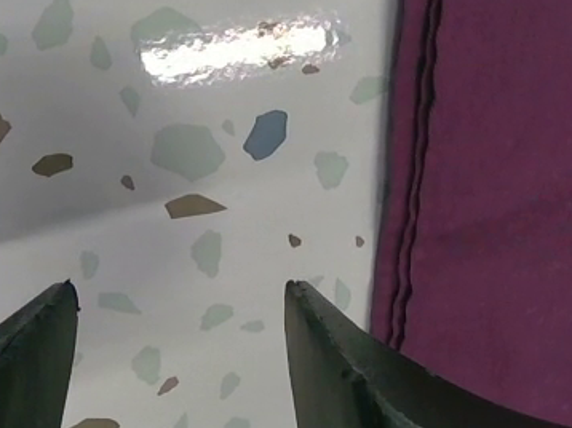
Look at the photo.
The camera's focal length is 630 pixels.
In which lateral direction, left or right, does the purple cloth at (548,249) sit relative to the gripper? Right.
